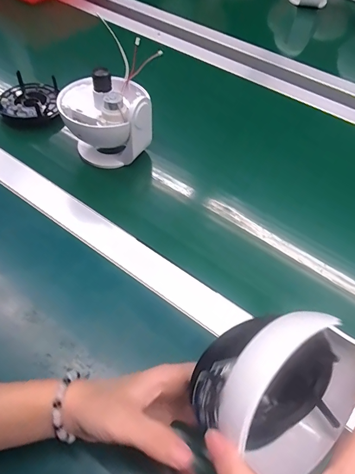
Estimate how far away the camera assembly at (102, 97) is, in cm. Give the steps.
Opposite edges: (140, 39), (80, 156)
Real size ≈ 17.8 cm
Apparent size = √((140 − 80)² + (156 − 39)²) = 131 px
Focal length ≈ 350 px
Depth = focal length × real size ÷ apparent size = 350 × 17.8 ÷ 131 = 47.6 cm
